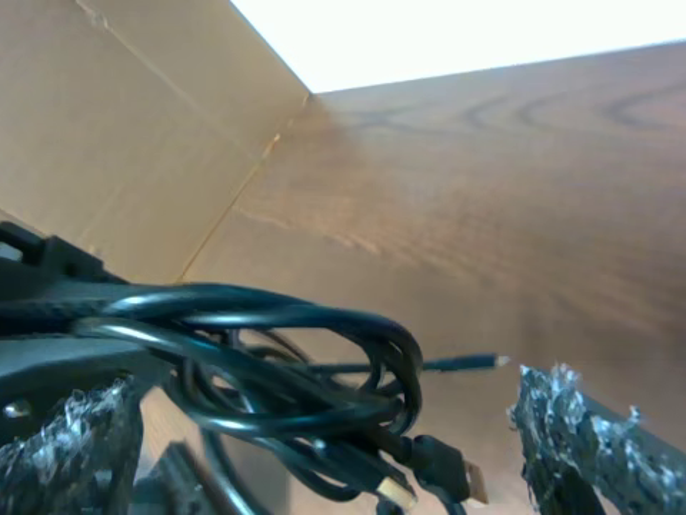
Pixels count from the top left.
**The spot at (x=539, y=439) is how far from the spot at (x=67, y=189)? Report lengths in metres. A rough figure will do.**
around 0.96 metres

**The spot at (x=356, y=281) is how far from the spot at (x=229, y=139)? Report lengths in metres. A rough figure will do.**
around 0.55 metres

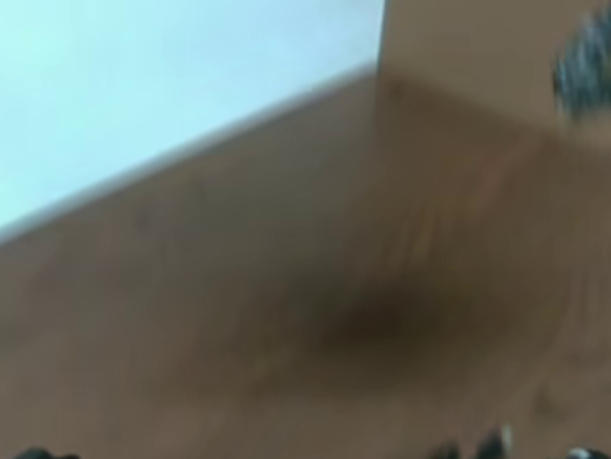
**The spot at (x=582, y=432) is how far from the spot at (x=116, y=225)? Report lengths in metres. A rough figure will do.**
around 0.51 metres

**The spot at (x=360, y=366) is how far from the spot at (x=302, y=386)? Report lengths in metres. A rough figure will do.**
around 0.06 metres

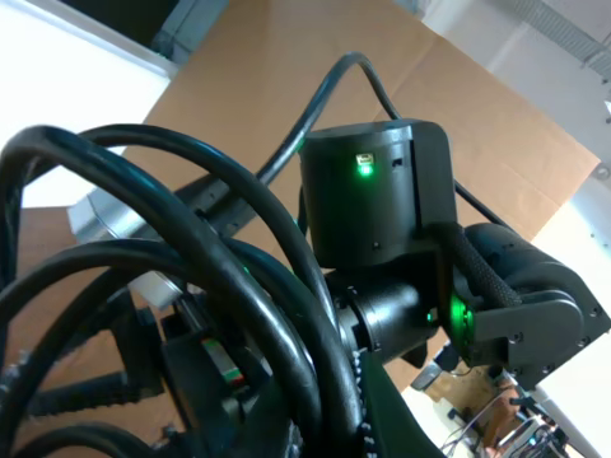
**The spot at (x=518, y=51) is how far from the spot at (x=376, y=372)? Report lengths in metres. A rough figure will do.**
around 3.56 metres

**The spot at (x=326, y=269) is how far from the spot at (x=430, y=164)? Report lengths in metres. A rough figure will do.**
around 0.07 metres

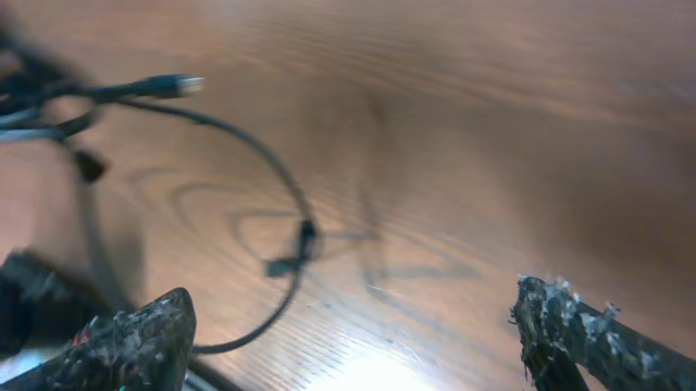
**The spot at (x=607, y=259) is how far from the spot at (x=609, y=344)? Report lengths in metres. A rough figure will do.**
around 0.30 metres

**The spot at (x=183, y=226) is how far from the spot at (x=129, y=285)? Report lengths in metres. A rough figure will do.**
around 0.11 metres

